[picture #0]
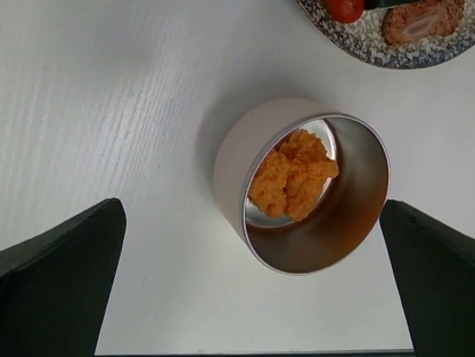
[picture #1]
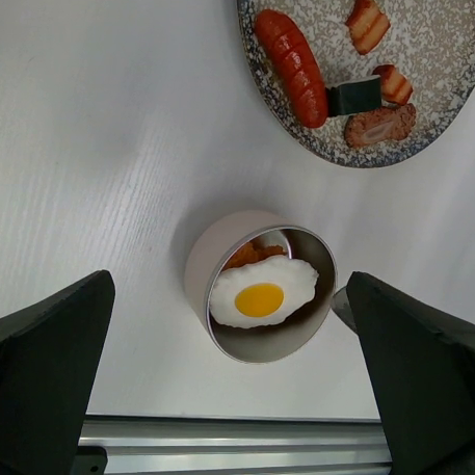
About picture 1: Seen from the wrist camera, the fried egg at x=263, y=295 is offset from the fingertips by 0.021 m right.
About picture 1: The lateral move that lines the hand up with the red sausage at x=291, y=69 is 0.039 m right.
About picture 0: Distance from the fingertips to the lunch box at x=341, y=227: 0.202 m.
